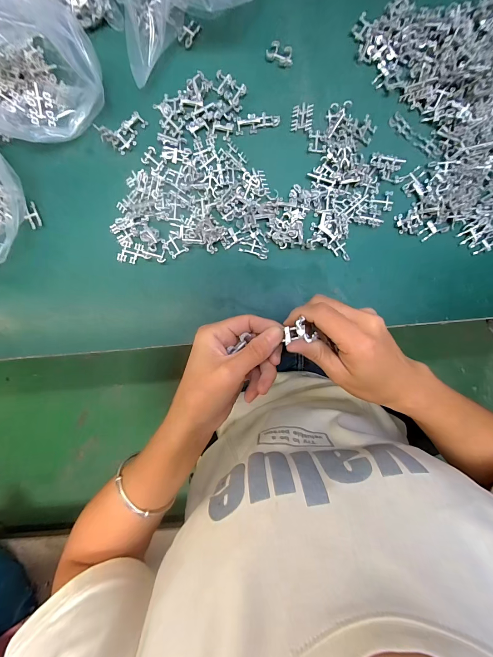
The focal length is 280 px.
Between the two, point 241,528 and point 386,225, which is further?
point 386,225

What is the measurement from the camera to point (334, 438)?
0.874 feet

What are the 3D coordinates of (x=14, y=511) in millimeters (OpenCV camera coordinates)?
(-843, 663, 1034)

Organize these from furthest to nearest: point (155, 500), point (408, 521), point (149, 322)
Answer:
point (149, 322), point (155, 500), point (408, 521)

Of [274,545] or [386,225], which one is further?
[386,225]

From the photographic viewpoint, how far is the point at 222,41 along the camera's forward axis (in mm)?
341

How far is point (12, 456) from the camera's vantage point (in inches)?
40.03

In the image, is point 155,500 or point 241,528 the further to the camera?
point 155,500

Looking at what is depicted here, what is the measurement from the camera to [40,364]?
41.19 inches

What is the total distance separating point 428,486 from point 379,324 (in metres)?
0.112

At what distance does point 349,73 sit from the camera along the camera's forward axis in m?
0.341

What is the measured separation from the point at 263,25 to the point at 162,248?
296 millimetres

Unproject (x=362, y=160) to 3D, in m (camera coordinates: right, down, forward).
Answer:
(0.135, -0.196, 0.332)

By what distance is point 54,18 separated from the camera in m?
0.264

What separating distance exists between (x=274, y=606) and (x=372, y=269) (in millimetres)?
314

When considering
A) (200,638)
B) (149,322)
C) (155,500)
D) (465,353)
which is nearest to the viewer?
(200,638)

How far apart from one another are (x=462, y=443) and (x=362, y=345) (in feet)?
0.560

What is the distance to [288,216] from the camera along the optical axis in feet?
1.077

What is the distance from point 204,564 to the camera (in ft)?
0.593

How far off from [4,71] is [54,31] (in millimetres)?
102

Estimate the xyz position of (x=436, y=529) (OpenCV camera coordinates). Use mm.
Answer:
(113, 120, 170)

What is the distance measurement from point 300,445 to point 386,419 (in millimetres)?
192

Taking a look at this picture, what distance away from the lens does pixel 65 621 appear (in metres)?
0.207
